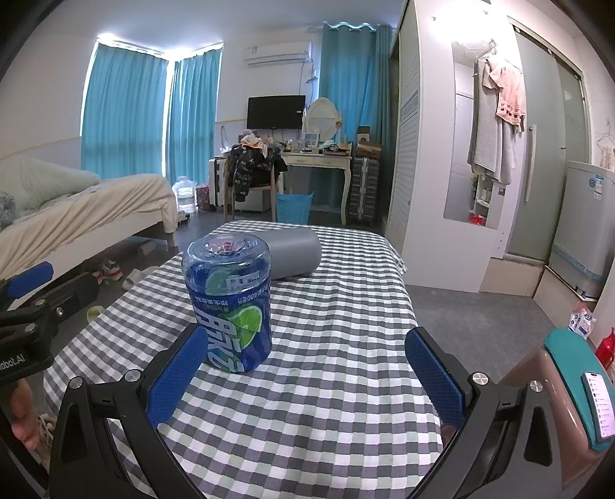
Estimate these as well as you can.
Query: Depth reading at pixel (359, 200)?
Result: 2.28 metres.
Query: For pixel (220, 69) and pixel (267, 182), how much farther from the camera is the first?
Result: 0.39 metres.
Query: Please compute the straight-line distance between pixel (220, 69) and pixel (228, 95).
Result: 0.50 metres.
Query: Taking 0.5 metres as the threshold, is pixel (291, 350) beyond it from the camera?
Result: No.
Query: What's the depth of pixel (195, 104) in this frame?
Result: 2.63 metres.
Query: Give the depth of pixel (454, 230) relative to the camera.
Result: 1.13 metres.
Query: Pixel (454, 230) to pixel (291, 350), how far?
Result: 1.26 metres.
